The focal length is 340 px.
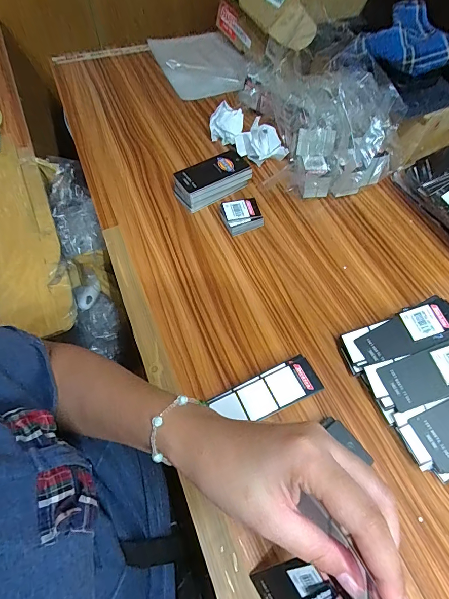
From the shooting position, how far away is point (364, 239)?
0.528 meters

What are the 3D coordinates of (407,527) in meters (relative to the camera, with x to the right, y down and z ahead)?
(0.170, 0.212, 0.313)

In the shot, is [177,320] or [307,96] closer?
[177,320]

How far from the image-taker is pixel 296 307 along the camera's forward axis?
0.433 meters

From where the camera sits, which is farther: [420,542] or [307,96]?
[307,96]

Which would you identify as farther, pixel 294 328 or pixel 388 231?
pixel 388 231

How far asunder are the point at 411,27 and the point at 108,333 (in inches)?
25.97

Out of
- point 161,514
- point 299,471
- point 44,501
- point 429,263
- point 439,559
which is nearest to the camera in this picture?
point 299,471

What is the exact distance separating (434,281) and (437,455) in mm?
255

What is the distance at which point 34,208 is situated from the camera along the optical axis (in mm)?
516

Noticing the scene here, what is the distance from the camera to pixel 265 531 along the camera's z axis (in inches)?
6.92

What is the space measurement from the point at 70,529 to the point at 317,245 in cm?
47.4

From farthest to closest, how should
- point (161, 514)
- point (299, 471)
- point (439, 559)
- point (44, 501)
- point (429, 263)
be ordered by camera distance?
point (429, 263) → point (161, 514) → point (439, 559) → point (44, 501) → point (299, 471)

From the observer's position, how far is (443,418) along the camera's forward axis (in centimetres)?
33.6

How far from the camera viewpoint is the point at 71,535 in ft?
0.687

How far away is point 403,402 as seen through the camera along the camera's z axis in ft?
1.151

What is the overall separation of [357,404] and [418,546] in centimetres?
13.0

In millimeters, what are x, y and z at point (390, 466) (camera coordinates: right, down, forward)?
(165, 166, 337)

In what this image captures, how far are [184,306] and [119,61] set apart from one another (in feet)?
2.162

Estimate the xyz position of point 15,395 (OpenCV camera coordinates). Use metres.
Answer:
(-0.156, 0.071, 0.252)

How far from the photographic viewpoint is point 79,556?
8.31 inches

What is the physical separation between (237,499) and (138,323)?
0.912 feet

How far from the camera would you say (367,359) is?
14.86 inches
